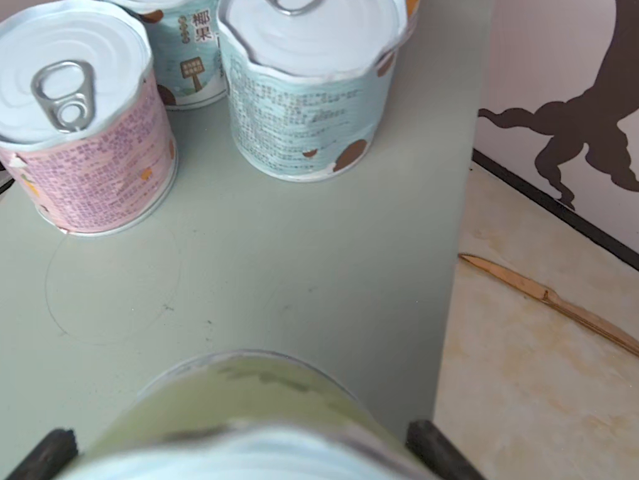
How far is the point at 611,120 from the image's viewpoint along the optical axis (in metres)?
0.565

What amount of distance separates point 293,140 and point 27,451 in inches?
5.92

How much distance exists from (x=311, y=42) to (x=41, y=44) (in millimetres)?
108

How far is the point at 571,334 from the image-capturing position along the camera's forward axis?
0.568m

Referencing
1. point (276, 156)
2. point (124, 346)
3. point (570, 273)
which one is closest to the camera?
point (124, 346)

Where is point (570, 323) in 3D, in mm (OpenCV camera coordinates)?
(287, 88, 575)

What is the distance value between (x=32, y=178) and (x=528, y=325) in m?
0.559

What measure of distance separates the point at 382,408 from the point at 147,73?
145 mm

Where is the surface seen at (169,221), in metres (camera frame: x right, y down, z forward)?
(-0.071, -0.008, 0.188)

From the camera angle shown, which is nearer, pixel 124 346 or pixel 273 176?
pixel 124 346

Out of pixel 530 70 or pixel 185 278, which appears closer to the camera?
pixel 185 278

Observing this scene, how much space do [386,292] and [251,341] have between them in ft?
0.192

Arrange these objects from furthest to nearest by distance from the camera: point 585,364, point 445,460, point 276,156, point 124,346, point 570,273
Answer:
1. point 570,273
2. point 585,364
3. point 276,156
4. point 124,346
5. point 445,460

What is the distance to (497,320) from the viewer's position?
0.565 metres

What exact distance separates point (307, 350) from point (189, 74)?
0.135 meters

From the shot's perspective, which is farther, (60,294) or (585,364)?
(585,364)

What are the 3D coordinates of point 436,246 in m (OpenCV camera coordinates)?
(0.048, 0.001, 0.196)

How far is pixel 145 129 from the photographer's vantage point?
0.155 meters

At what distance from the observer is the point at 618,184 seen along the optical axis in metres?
0.609

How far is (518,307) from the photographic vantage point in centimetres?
57.4

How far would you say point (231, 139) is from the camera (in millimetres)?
210

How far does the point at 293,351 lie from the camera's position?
0.170m

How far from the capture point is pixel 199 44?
0.188 meters
